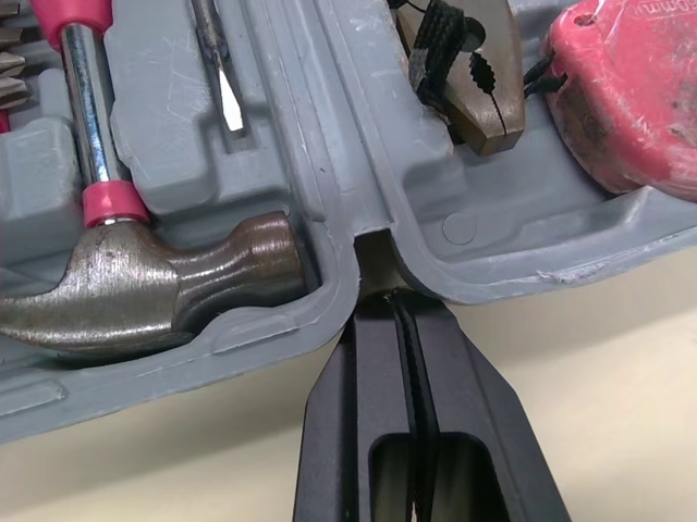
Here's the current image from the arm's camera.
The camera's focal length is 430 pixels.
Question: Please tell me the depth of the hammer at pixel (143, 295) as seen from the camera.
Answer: 83 mm

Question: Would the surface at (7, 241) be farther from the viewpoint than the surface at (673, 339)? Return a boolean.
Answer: false

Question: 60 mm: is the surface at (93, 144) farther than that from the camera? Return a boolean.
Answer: true

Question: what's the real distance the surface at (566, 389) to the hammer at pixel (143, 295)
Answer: 104 mm

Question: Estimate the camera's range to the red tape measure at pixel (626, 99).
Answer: 93 mm

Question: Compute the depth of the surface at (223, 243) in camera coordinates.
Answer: 88 mm

